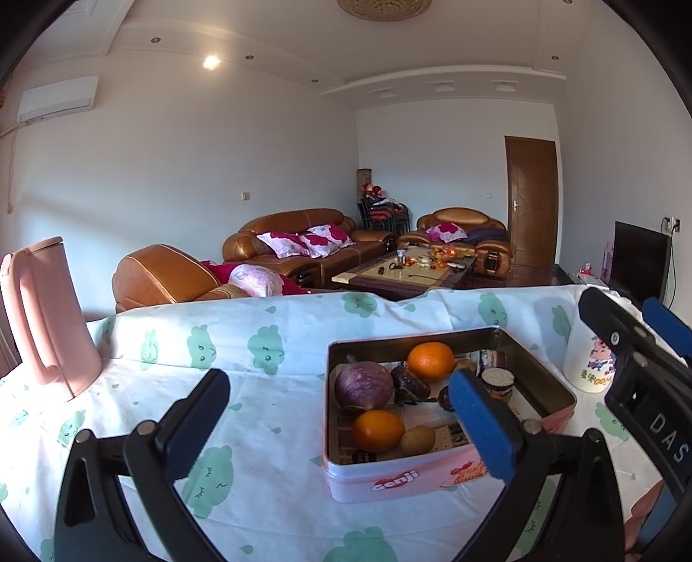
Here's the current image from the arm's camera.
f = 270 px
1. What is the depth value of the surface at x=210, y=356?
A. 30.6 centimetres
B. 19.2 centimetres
A
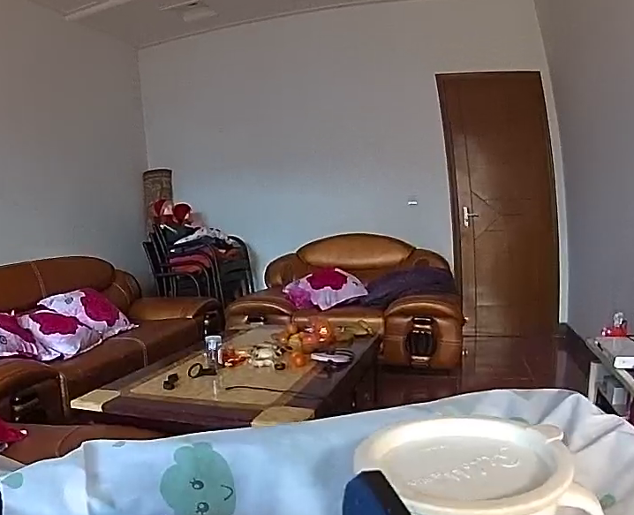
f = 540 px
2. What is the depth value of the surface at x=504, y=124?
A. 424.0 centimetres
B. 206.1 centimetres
A
